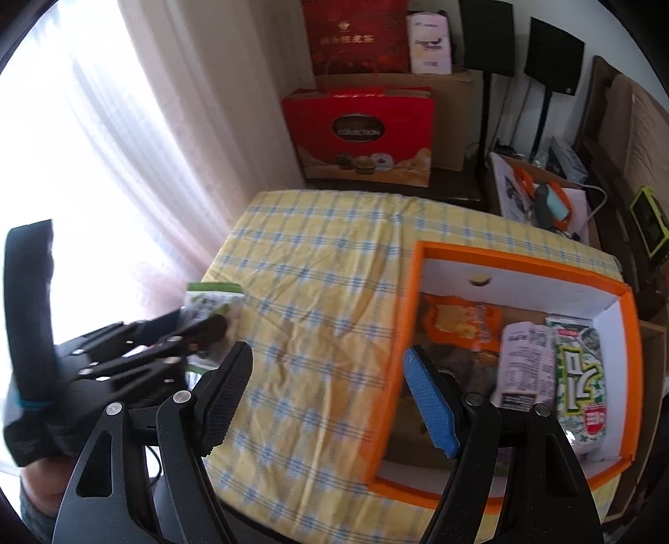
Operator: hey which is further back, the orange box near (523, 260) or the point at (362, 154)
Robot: The point at (362, 154), by depth.
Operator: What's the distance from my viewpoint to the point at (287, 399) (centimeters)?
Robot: About 20.4 cm from the camera.
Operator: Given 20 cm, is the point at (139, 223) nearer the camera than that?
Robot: no
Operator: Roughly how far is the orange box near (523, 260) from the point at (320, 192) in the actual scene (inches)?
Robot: I get 10.2 in.
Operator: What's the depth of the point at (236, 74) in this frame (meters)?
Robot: I'd estimate 0.269 m.
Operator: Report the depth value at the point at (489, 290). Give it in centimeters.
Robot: About 19.2 cm.
